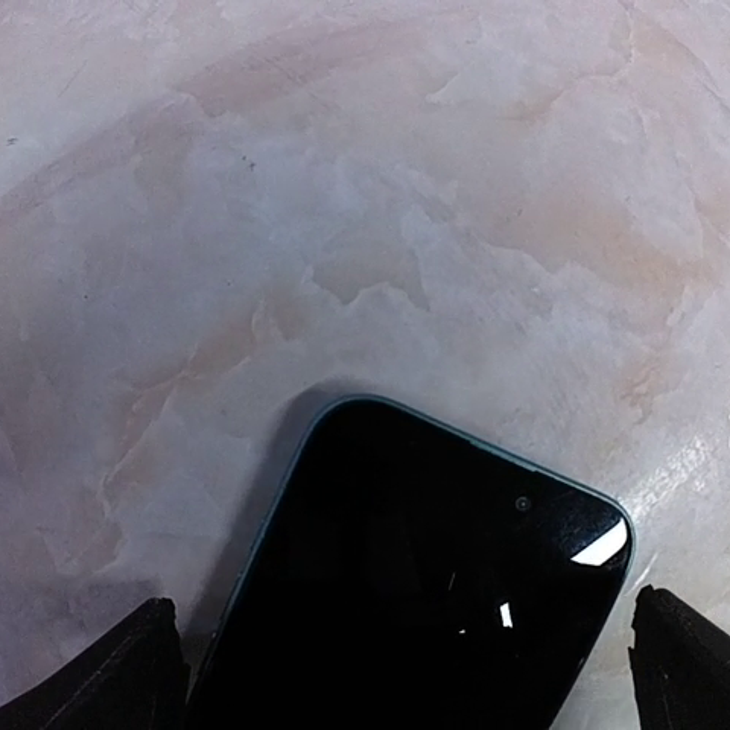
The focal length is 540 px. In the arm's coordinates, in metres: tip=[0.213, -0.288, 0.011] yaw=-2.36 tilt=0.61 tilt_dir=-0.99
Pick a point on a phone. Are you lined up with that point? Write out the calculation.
Phone: at (431, 584)
Going straight down, the gripper lands at: (402, 622)
Gap right in the picture ≈ 0.006 m
Gap up in the picture ≈ 0.008 m
Picture right, in the arm's axes = (cos(yaw), sin(yaw)) = (cos(-2.36), sin(-2.36)) = (-0.710, -0.704)
Picture up, in the arm's axes = (-sin(yaw), cos(yaw)) = (0.704, -0.710)
Move = gap right * picture right + gap up * picture up = 0.006 * (-0.710, -0.704) + 0.008 * (0.704, -0.710) = (0.001, -0.010) m
New position = tip + move = (0.213, -0.288) + (0.001, -0.010) = (0.214, -0.298) m
Distance to move = sqrt(0.001^2 + (-0.010)^2) = 0.010 m
Lined up (within 0.02 m)? 0.010 < 0.02, so yes
